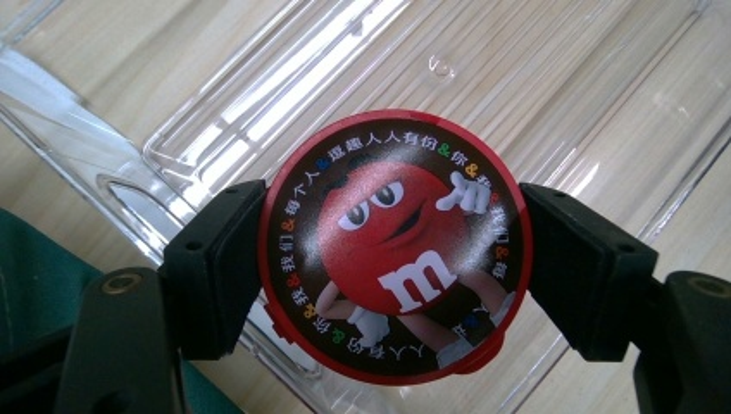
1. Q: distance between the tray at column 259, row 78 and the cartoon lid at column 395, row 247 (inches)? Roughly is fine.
5
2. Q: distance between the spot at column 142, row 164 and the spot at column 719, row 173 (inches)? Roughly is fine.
11
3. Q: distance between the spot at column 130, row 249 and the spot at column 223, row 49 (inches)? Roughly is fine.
4
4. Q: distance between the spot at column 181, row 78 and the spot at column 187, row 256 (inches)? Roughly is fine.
6
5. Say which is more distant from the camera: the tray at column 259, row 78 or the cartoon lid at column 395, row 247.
tray
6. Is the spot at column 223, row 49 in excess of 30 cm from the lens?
No.
